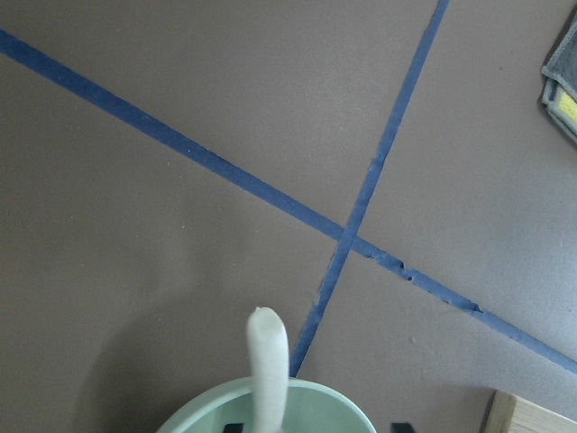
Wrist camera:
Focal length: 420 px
<question>Quick check: how far is the spot at x=387, y=231 from the spot at x=135, y=219 in millimeters?</question>
<answer>Close to 161mm.</answer>
<question>Which of the spot at x=525, y=406 or the spot at x=53, y=336 is the shorter distance from the camera?</question>
<answer>The spot at x=53, y=336 is in front.</answer>
<question>How far does the spot at x=96, y=351 lie from the point of view of this shot in millimeters?</question>
<answer>Estimated at 208mm.</answer>
<question>Estimate how far the spot at x=53, y=336 lies from the spot at x=96, y=351 in the physical scene. Give it in millimeters.</question>
<answer>I'd say 21mm.</answer>
<question>Tell me which of the spot at x=387, y=231 and the spot at x=135, y=219 sits nearer to the lens.</question>
<answer>The spot at x=135, y=219 is closer.</answer>
